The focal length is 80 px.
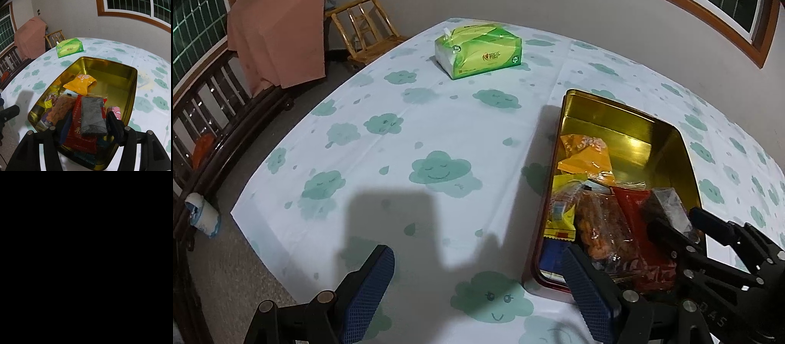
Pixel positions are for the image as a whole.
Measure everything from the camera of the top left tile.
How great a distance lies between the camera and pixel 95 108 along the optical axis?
0.368 ft

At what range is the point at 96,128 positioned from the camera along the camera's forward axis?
92 mm

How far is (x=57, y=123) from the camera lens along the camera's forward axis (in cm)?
8.0

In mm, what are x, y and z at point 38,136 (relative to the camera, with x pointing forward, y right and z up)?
(61, -50, -52)

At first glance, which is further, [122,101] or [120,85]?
[120,85]

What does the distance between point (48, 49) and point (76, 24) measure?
1.352 metres

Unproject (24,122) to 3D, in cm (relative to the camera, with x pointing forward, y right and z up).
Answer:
(17.0, -18.4, -10.4)

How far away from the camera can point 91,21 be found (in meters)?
0.993

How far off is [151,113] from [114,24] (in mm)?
1184

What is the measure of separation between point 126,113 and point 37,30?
219.6cm

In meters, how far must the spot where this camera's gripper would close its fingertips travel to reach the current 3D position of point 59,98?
0.076

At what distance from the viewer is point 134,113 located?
153 millimetres

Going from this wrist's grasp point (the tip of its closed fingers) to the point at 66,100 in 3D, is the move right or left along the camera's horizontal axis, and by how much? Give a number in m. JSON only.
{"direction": "left", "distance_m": 0.047}

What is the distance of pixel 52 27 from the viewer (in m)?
1.537

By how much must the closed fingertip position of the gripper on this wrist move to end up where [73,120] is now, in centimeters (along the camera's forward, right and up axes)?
(0.0, -2.9, -1.3)

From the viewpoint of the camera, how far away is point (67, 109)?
0.144 meters

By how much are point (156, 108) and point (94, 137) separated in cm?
17.7

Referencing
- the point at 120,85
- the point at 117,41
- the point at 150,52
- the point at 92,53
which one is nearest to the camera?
the point at 120,85

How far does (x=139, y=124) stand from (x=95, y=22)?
1355 millimetres

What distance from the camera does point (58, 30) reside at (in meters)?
1.333

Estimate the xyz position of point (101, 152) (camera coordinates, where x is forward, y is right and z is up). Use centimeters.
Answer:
(10.7, 2.8, -12.1)

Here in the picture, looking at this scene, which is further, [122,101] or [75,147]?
[122,101]

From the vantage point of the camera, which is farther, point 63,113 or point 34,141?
point 63,113

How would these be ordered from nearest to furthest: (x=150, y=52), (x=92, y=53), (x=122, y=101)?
(x=122, y=101) → (x=92, y=53) → (x=150, y=52)

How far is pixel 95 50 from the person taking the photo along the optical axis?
1.249 ft

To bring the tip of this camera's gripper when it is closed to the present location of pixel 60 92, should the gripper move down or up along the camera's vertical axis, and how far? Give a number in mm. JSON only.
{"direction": "up", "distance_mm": 28}

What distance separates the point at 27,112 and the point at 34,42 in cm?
197.7
